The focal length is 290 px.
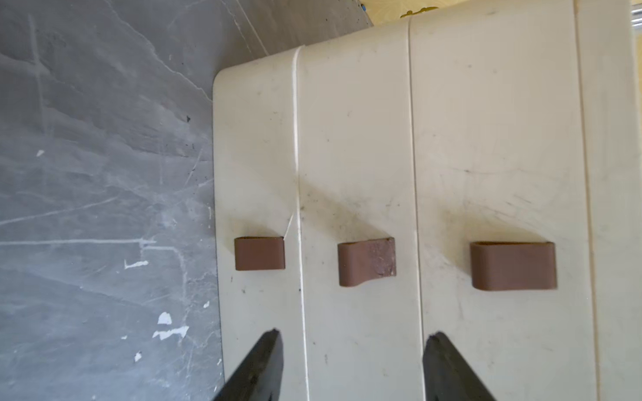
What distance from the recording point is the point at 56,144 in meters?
0.153

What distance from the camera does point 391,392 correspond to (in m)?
0.169

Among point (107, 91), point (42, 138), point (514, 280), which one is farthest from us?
point (107, 91)

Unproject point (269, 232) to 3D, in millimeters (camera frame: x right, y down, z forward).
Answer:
(-34, 20, 205)

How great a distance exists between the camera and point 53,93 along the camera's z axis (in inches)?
5.96

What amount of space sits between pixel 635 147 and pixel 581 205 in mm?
28

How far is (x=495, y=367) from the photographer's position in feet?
0.455

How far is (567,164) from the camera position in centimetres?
11.6

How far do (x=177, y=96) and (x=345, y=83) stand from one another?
0.387 feet

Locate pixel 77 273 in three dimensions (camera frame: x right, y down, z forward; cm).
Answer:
(-12.0, 3.3, 16.0)

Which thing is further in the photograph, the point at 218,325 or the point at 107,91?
the point at 218,325

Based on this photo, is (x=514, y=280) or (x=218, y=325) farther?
(x=218, y=325)

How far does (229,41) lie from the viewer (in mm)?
245

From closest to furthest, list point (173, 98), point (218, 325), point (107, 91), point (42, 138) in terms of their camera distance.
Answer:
1. point (42, 138)
2. point (107, 91)
3. point (173, 98)
4. point (218, 325)

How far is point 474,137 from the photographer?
0.440 feet

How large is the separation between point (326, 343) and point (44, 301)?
14.2 cm

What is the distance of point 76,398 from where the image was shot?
0.161 meters

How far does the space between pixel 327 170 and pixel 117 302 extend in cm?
13.5

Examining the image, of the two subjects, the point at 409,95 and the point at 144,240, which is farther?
the point at 144,240

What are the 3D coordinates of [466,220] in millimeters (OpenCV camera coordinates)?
(73, 9, 139)

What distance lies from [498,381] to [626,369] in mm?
51

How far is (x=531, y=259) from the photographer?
0.402 feet

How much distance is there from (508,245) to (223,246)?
0.615 feet
